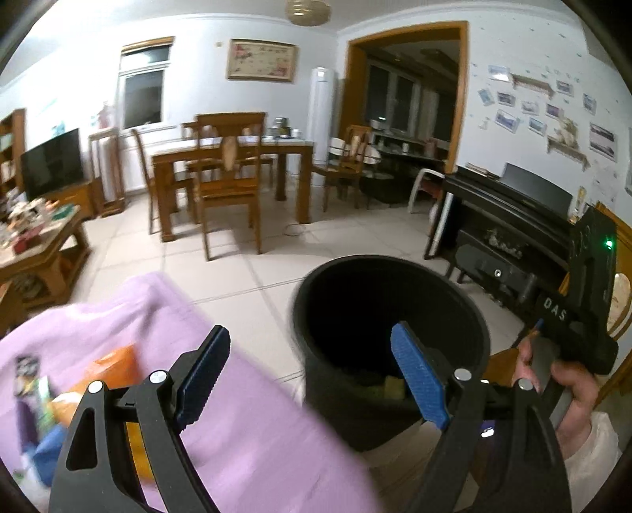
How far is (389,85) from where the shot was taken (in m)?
3.497

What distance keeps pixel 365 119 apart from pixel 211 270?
12.316 ft

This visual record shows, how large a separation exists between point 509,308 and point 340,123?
132.87 inches

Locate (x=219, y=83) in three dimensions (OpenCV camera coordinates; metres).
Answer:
(-1.262, -2.501, 2.522)

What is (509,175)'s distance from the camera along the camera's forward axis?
4.035 feet

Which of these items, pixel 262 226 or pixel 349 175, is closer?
pixel 262 226

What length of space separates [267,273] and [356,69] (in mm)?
3538

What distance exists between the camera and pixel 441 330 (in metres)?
0.347

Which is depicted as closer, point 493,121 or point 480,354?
point 480,354

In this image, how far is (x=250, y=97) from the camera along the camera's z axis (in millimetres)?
2827

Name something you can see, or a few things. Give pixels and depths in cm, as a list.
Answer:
- purple cloth [256, 433]: 15.7 cm
- black bin [394, 315]: 41.3 cm

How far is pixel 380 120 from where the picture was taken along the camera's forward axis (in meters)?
3.826

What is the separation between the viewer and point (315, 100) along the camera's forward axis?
2.937 metres

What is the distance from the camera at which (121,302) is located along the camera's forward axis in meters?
0.242

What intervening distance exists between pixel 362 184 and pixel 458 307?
10.126ft

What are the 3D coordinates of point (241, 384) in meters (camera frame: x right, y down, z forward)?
(-0.062, 0.108, 0.194)

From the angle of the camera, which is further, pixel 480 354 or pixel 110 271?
pixel 110 271

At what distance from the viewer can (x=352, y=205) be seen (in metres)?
2.955
